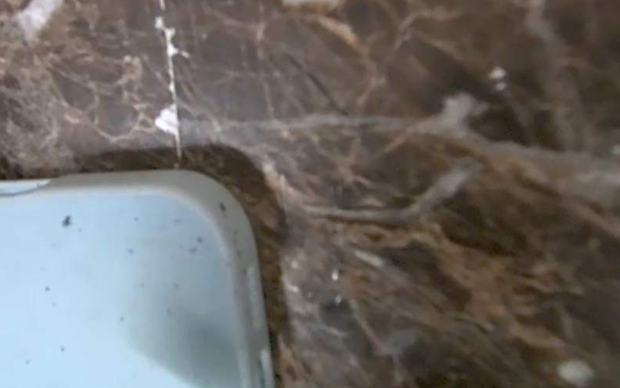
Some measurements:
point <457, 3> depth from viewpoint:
0.075 meters.
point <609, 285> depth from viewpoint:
0.081 meters.
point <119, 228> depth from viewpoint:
0.100 meters.
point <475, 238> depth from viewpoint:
0.084 meters.
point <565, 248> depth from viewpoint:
0.081 meters.
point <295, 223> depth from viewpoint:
0.092 meters.
